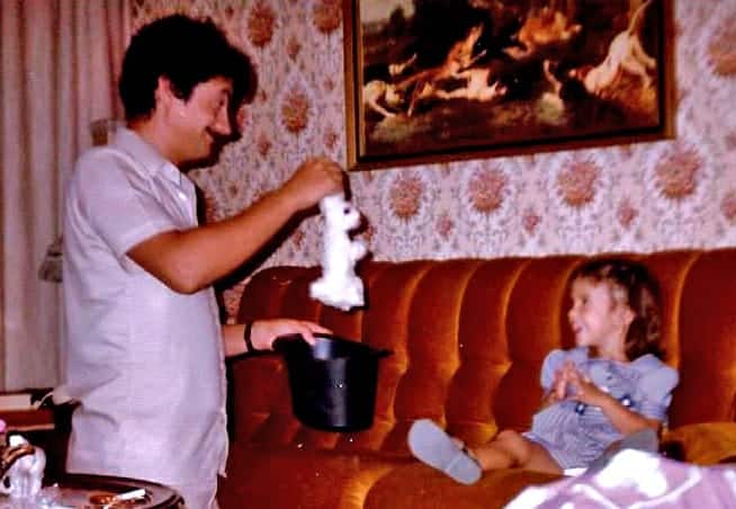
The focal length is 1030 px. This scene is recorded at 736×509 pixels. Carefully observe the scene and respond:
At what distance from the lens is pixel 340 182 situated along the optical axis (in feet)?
7.16

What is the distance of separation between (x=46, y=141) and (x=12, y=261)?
0.51m

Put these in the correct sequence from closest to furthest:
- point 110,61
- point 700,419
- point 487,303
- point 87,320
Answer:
point 87,320, point 700,419, point 487,303, point 110,61

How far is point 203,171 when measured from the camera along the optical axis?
13.7 ft

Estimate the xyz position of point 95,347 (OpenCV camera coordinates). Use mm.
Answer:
(-552, 188, 2074)

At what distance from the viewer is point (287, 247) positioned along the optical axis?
3.82 meters

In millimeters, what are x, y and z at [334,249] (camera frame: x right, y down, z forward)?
(-84, -13, 2607)

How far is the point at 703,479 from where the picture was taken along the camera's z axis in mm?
1647

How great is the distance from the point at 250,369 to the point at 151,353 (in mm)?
1392

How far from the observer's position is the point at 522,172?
126 inches

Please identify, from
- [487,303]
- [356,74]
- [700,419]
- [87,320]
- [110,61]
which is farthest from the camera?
[110,61]

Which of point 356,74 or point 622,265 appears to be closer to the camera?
point 622,265

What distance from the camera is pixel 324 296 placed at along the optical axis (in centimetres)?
266

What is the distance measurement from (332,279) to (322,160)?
0.52 m

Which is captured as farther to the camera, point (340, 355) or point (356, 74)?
point (356, 74)

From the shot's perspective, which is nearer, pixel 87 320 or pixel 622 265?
pixel 87 320

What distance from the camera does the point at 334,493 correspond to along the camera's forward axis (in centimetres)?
252

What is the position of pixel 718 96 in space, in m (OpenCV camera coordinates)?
(0.96, -0.44, 2.82)

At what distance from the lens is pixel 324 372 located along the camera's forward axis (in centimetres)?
253

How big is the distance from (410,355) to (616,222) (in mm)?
727

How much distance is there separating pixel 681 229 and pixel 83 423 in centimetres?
172

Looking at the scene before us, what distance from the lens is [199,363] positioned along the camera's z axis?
2127 mm

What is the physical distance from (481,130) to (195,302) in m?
1.45
